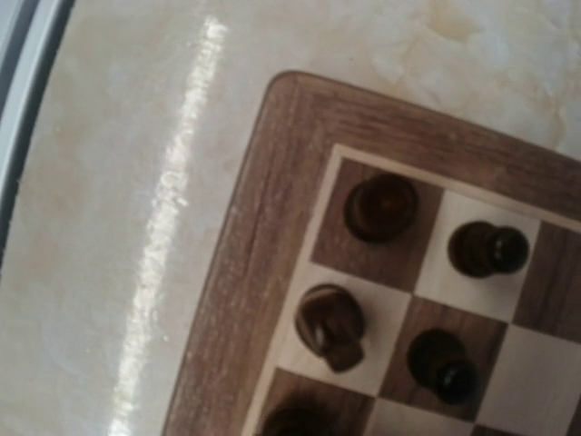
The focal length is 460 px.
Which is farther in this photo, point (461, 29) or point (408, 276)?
point (461, 29)

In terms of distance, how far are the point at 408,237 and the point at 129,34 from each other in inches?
4.86

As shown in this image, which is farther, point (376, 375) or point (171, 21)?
point (171, 21)

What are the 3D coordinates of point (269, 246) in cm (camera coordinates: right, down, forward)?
(-0.5, 0.8, 12.9)

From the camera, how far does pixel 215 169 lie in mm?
156

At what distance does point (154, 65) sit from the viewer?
0.523 ft

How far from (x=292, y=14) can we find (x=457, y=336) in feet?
0.39

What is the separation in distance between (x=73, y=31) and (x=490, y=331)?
0.585 feet

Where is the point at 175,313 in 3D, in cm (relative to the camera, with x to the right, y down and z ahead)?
(-3.8, 3.3, 15.4)

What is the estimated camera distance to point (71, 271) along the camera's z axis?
0.16 meters

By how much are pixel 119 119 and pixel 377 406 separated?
12.8 centimetres

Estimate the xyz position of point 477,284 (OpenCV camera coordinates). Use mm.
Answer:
(54, 19, 123)

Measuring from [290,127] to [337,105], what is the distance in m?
0.01

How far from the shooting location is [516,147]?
0.12 meters

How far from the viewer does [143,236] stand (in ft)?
0.51

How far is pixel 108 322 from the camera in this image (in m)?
0.16

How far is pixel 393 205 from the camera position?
0.10 m

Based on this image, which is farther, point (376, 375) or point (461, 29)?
point (461, 29)

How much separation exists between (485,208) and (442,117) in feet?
0.09

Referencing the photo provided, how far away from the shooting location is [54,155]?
0.526 feet

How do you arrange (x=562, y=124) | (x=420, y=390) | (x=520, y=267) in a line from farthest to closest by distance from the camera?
(x=562, y=124) → (x=420, y=390) → (x=520, y=267)

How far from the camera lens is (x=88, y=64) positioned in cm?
16.1

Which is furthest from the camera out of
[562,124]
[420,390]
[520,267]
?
[562,124]
